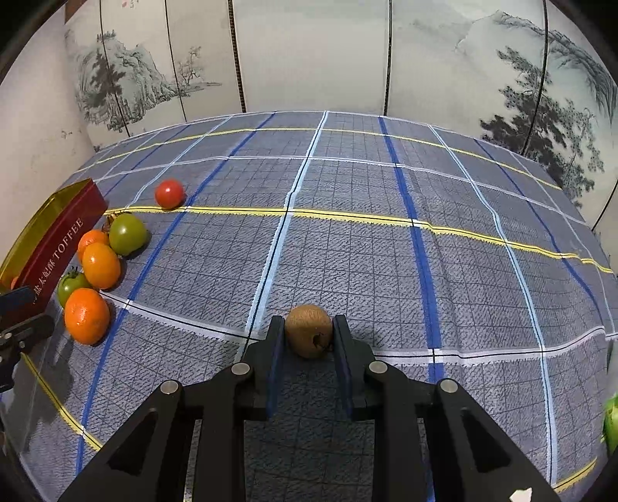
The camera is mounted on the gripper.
front-most of the surface at <262, 356>, the surface at <333, 190> - the surface at <262, 356>
the surface at <236, 367>-to-surface at <411, 315> depth gap - 0.057 metres
straight-line distance the surface at <481, 250> to the surface at <411, 315> - 0.098 metres
the surface at <361, 455> distance from lens - 0.083 metres
distance from camera to the surface at <218, 370> - 0.113 metres
